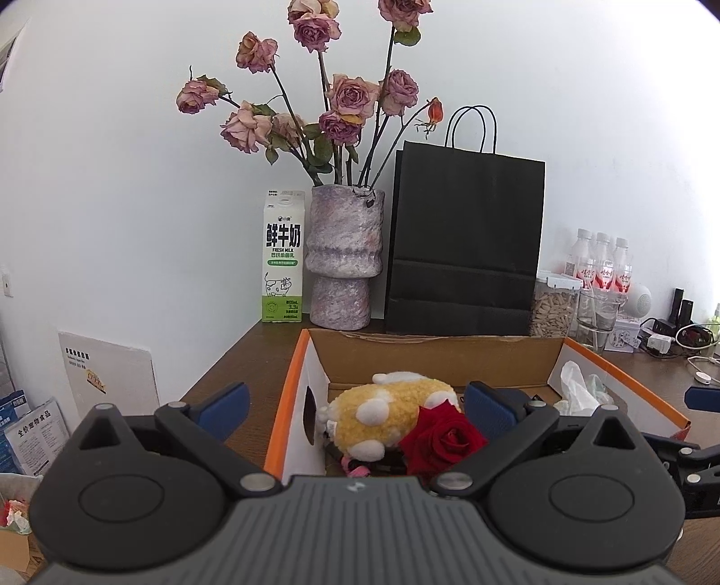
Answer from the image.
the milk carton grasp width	6.9 centimeters
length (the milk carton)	23.2 centimeters
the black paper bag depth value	52.3 centimeters
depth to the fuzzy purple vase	52.3 centimeters
